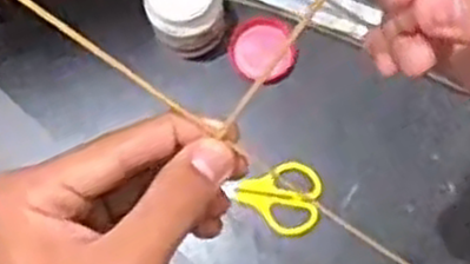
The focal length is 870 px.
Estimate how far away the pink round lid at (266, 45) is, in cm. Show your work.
Edge pixels: (227, 49), (297, 49)
Real size ≈ 5.7 cm
Size in the image = 297 − 227 = 70 px
Distance from the camera = focal length × real size ÷ size in the image = 870 × 5.7 ÷ 70 = 70.8 cm
